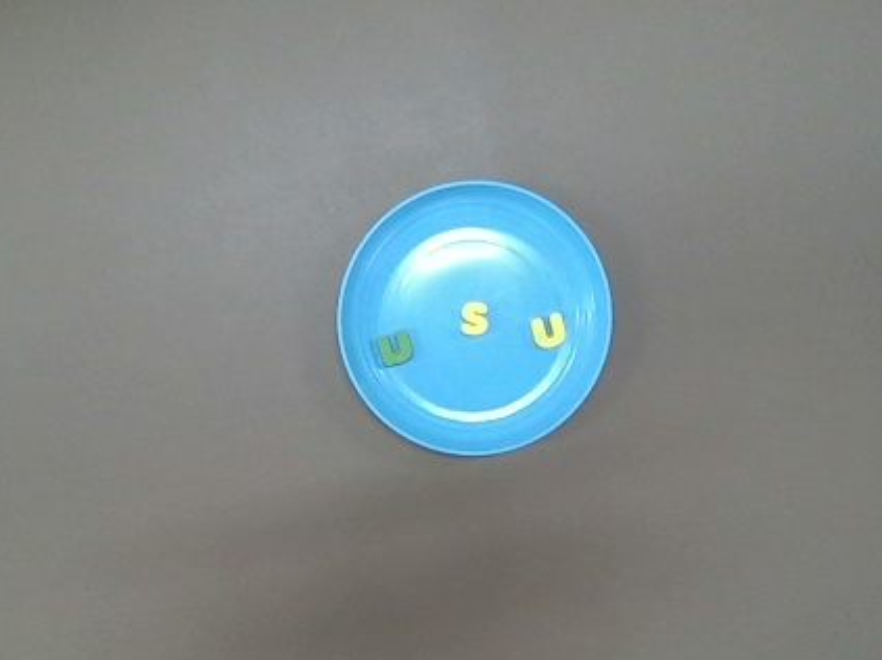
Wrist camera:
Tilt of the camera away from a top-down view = 4 degrees
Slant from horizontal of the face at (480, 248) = 3 degrees
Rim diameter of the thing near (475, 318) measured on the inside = 19 centimetres
